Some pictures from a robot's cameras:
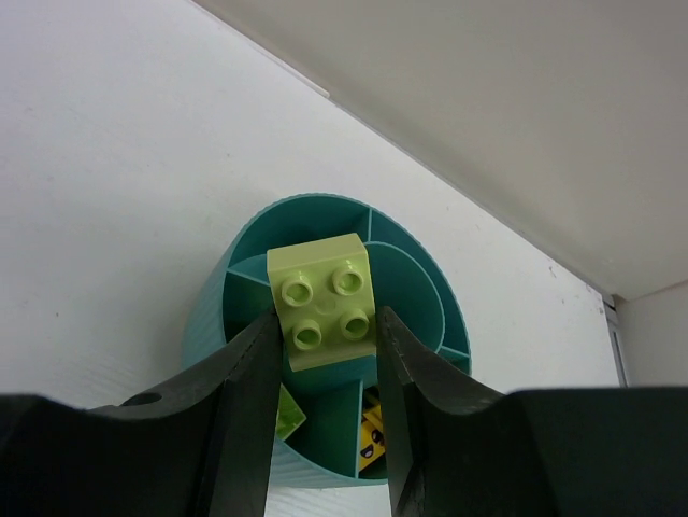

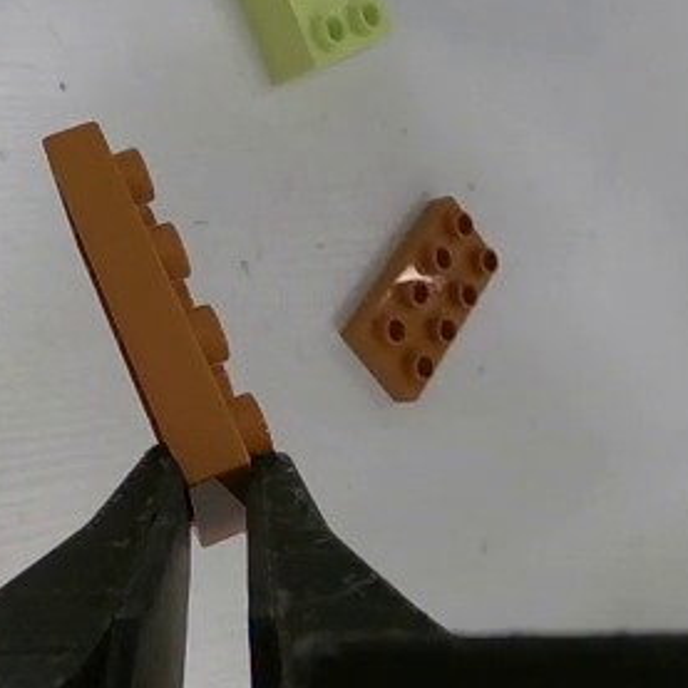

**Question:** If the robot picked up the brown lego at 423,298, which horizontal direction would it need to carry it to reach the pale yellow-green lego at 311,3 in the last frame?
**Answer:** left

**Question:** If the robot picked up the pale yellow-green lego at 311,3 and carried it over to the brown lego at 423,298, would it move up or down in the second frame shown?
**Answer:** down

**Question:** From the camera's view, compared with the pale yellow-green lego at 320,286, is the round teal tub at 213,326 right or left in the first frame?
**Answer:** left

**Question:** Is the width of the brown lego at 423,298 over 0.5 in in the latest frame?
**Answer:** yes

